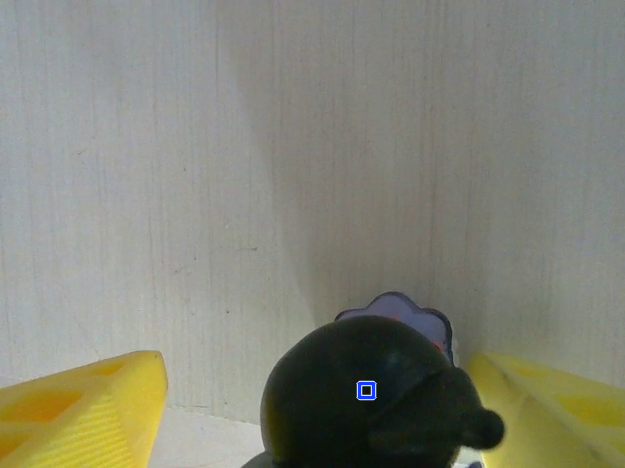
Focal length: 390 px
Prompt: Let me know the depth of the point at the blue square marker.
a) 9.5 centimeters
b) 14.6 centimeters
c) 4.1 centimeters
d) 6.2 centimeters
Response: d

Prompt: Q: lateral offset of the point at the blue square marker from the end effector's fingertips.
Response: 0.8 centimeters to the right

